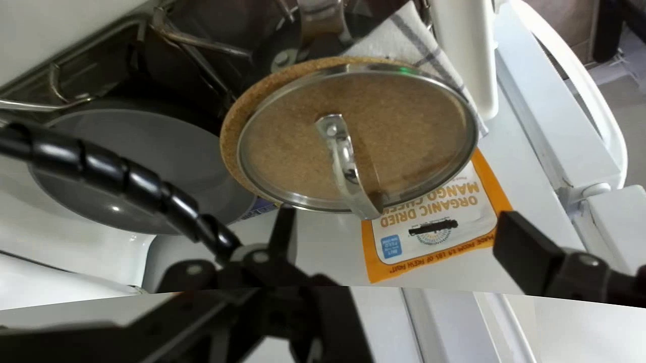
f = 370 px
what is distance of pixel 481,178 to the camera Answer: 35.1 centimetres
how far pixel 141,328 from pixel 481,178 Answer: 32.9 centimetres
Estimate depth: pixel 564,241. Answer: 39.7 centimetres
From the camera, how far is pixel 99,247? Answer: 51.9 centimetres
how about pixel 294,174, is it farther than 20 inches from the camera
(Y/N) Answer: N
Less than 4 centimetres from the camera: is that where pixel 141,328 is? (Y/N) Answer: N
